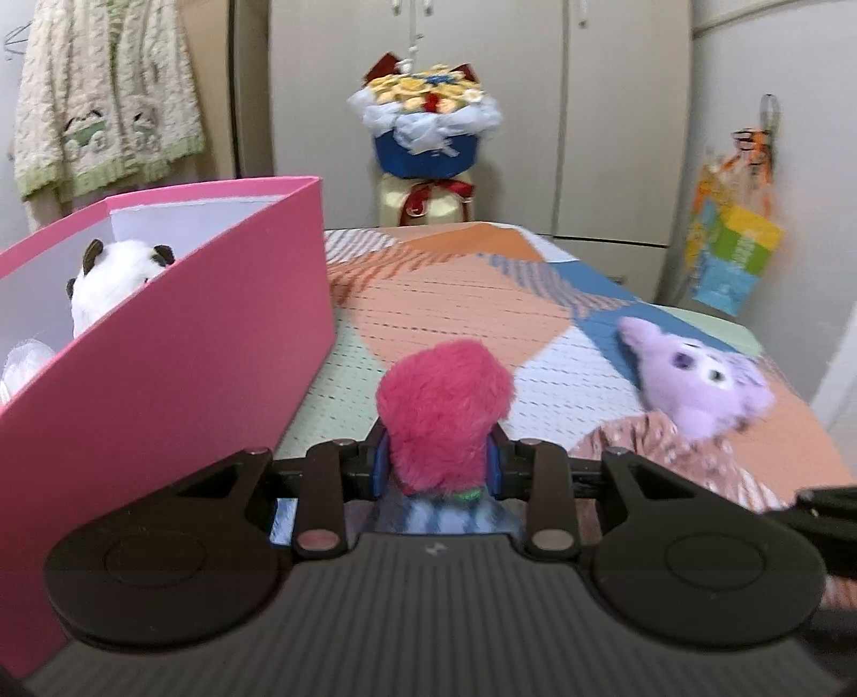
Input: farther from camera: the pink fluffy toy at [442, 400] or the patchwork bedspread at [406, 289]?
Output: patchwork bedspread
